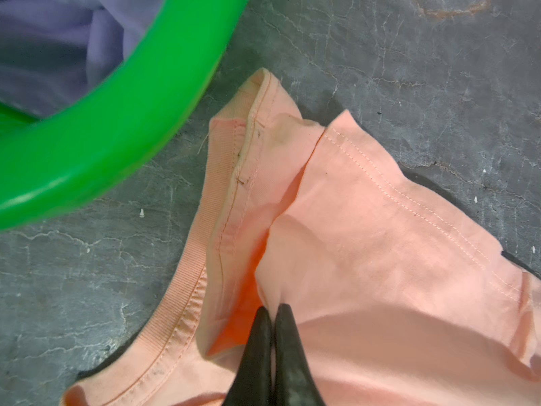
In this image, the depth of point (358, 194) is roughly 0.156m.
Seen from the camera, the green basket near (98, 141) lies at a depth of 0.044m.
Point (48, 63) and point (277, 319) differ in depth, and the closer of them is point (277, 319).
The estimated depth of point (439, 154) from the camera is 0.173m.
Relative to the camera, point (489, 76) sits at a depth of 0.184m.
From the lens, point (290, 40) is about 0.151m away.
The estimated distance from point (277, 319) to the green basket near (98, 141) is 0.073m.
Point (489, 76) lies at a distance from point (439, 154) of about 0.085m.
